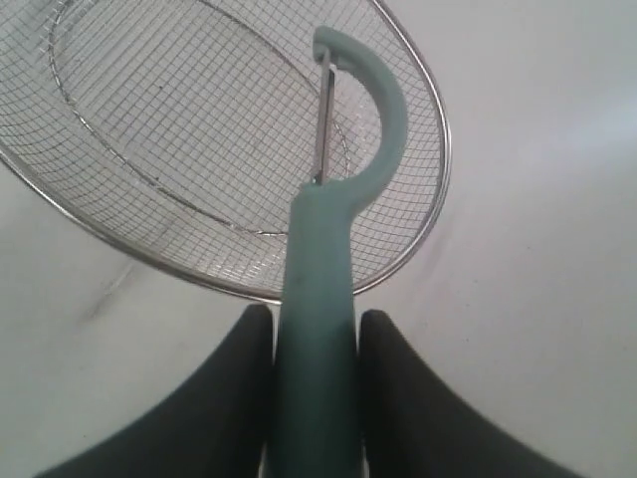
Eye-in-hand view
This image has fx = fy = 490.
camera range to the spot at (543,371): 14.6 inches.
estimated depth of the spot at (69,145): 12.1 inches.
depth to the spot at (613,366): 15.2 inches.
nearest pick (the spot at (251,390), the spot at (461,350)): The spot at (251,390).
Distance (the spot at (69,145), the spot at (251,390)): 10.9 inches.
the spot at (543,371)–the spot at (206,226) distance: 10.6 inches.
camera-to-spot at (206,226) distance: 12.8 inches.
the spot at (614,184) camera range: 16.5 inches.
